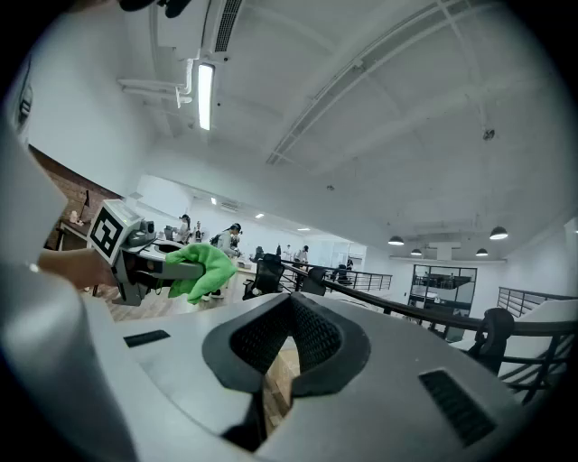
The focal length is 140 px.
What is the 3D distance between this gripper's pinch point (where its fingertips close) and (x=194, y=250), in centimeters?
15.9

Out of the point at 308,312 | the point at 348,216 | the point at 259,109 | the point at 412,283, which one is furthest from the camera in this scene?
the point at 412,283

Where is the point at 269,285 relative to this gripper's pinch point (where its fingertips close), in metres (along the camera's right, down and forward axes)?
(-0.378, 1.018, 2.263)

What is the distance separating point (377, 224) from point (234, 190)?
488.8cm

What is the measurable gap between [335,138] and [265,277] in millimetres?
3053

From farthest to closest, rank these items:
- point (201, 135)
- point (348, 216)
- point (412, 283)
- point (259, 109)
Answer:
1. point (412, 283)
2. point (348, 216)
3. point (201, 135)
4. point (259, 109)

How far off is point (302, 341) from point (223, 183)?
3.603 meters

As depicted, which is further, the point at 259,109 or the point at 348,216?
the point at 348,216

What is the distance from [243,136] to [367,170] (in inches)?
117.48

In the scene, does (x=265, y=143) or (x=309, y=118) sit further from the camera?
(x=265, y=143)

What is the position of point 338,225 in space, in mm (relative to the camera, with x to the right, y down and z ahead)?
(1499, -64, 4171)

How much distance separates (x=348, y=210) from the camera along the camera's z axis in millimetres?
4161

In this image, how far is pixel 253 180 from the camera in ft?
10.958

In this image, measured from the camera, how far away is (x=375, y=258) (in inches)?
212.93

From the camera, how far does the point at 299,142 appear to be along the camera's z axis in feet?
8.916

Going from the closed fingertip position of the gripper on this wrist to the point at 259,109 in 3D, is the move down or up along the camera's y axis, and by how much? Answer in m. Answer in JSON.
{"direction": "up", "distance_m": 2.181}

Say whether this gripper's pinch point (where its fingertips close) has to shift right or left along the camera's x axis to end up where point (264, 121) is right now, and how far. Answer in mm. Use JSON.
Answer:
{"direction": "left", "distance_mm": 506}

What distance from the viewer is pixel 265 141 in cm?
276.5

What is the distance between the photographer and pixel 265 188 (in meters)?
3.459

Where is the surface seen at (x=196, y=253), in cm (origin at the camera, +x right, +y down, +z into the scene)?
(-14.4, 4.0, 18.3)

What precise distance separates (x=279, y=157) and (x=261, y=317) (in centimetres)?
357.1

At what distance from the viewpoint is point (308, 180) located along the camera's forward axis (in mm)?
3743

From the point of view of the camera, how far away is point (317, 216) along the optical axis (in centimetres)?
394.3

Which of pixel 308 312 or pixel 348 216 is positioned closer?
pixel 308 312

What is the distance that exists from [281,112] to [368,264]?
19.639 ft

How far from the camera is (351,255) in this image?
5612 millimetres

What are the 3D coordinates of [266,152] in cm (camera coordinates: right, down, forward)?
(-58.0, -183.7, 306.7)
